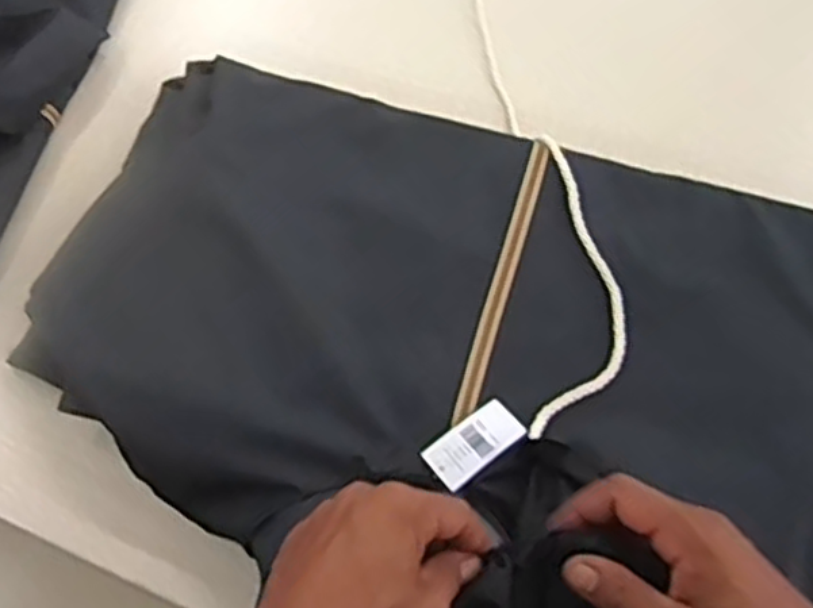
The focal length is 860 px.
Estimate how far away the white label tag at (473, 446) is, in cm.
60.6
